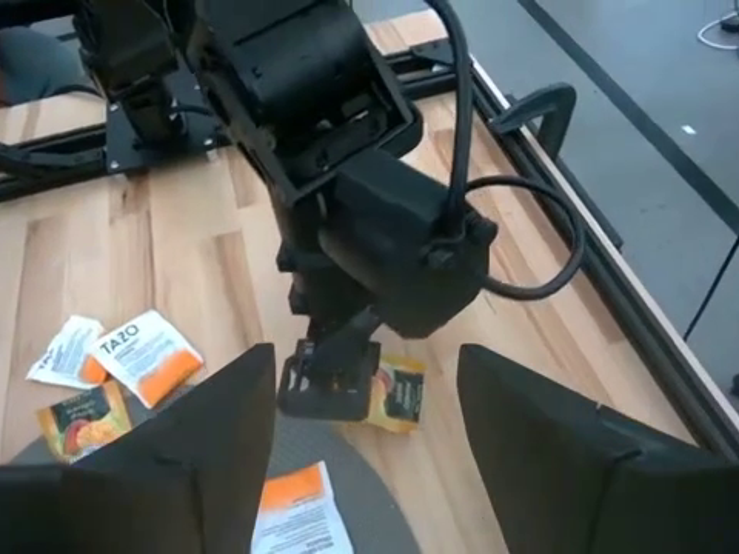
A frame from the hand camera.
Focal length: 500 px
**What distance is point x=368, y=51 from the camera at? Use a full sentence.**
The image puts point x=368, y=51 at a depth of 229 mm.

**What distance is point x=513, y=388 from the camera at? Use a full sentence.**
The image puts point x=513, y=388 at a depth of 85 mm.

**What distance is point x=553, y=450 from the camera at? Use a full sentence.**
The image puts point x=553, y=450 at a depth of 74 mm.

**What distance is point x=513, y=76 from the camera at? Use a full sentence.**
The image puts point x=513, y=76 at a depth of 1984 mm.

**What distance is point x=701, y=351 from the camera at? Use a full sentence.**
The image puts point x=701, y=351 at a depth of 1314 mm.

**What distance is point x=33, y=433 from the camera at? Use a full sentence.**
The image puts point x=33, y=433 at a depth of 387 mm.

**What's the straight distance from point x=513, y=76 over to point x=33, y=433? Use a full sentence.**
The distance of point x=513, y=76 from point x=33, y=433 is about 2017 mm.

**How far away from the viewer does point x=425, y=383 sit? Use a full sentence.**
Point x=425, y=383 has a depth from the camera of 411 mm.

